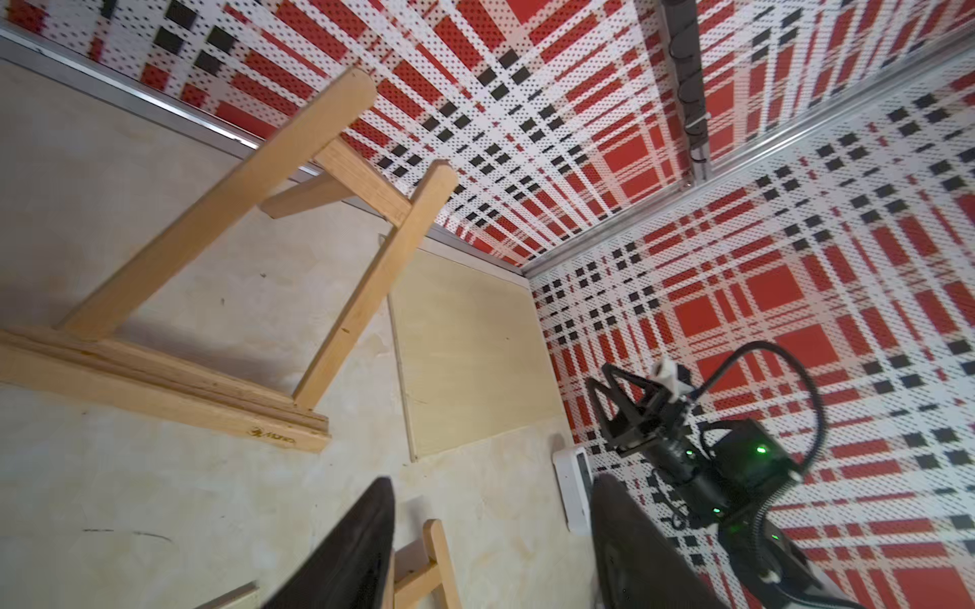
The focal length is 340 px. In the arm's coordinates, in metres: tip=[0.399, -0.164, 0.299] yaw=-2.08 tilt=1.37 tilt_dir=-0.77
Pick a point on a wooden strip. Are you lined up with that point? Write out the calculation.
Wooden strip: at (316, 125)
Spot straight below the gripper: (155, 590)
Error right in the picture ≈ -0.086 m (measured in the arm's xy plane; from this camera angle, the point appears right of the landing spot)
Error up in the picture ≈ 0.165 m
Picture right, in the arm's axes = (cos(yaw), sin(yaw)) = (cos(-2.08), sin(-2.08)) = (-0.487, -0.873)
Picture up, in the arm's axes = (-sin(yaw), cos(yaw)) = (0.873, -0.487)
Move = error right * picture right + error up * picture up = -0.086 * (-0.487, -0.873) + 0.165 * (0.873, -0.487) = (0.186, -0.005) m
Goal = tip + move = (0.399, -0.164) + (0.186, -0.005) = (0.585, -0.169) m
Length of the move = sqrt(0.186^2 + (-0.005)^2) = 0.186 m
Lined up (within 0.02 m)? 0.186 >= 0.02, so no
